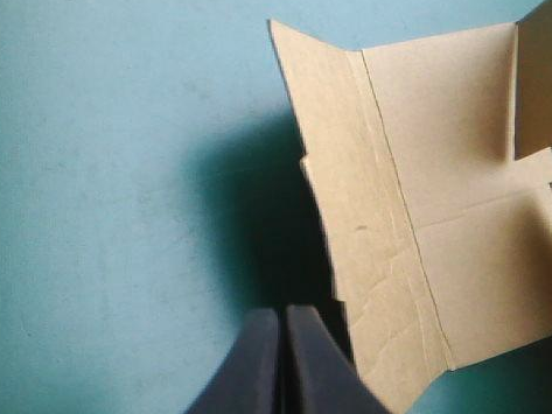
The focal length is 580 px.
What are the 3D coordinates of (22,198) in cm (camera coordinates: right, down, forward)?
(-10.6, -0.3, 24.3)

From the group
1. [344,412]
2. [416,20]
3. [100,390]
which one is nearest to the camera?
[344,412]

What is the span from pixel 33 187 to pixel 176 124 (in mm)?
73

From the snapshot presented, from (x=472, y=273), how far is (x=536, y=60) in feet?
0.360

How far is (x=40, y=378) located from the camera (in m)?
0.225

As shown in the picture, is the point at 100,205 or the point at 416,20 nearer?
the point at 100,205

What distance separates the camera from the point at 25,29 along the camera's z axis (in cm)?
26.8

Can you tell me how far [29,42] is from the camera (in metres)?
0.267

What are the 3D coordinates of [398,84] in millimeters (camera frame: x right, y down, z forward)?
(62, -63, 293)

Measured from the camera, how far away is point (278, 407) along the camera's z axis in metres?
0.097

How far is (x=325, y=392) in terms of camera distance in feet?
0.274

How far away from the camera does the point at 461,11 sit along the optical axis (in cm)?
39.3

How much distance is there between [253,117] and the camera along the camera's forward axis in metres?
0.301

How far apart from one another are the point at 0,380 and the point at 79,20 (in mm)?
167

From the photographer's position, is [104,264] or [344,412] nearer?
[344,412]

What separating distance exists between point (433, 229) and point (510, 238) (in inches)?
1.68

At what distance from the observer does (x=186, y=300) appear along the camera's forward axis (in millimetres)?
257

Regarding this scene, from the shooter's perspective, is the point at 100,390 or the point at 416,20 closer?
the point at 100,390

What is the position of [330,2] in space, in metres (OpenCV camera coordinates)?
(0.033, -0.124, 0.348)

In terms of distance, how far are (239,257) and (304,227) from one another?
0.039 metres

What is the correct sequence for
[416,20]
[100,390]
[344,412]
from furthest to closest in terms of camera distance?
[416,20] > [100,390] > [344,412]

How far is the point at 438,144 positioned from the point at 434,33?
114 mm

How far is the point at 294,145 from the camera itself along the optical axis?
0.306 metres
